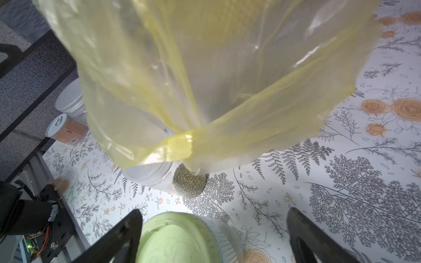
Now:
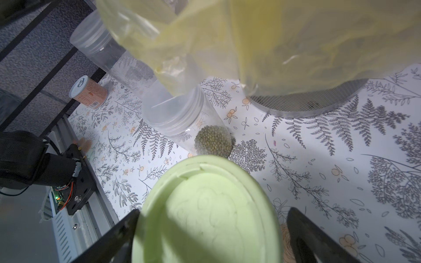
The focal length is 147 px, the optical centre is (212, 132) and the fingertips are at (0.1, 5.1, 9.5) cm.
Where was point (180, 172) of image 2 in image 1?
[151, 227]
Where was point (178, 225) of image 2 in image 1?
out of view
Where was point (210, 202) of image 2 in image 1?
[174, 249]
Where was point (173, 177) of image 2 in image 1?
[145, 231]
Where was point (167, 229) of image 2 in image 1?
out of view
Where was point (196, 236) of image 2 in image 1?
out of view
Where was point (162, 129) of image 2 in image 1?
[140, 182]
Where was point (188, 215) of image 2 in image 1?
[157, 261]
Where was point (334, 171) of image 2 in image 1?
[285, 197]
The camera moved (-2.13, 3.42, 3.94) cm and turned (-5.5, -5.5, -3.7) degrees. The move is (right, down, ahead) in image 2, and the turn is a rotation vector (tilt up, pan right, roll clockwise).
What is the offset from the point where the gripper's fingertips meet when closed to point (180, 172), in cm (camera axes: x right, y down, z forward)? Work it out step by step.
In image 1: (151, 227)
Lens distortion: small, but non-square pixels can throw off triangulation
Estimated depth ≈ 9.0 cm
Right of the camera ≈ -2.0 cm
Down from the camera ≈ 2.3 cm
Offset = (right, down, depth) - fingertips = (-2.0, 2.3, 9.0) - (0.1, 5.1, 9.5) = (-2.1, -2.8, -0.5) cm
Between the fingers? no
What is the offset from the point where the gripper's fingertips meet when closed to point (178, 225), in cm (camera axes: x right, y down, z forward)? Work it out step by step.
In image 1: out of view, so can't triangulate
Estimated depth ≈ 8.6 cm
Right of the camera ≈ -2.0 cm
Down from the camera ≈ 5.1 cm
Offset = (right, down, depth) - fingertips = (-2.0, 5.1, 8.6) - (0.1, 5.1, 9.5) = (-2.1, 0.0, -0.9) cm
Between the fingers? maybe
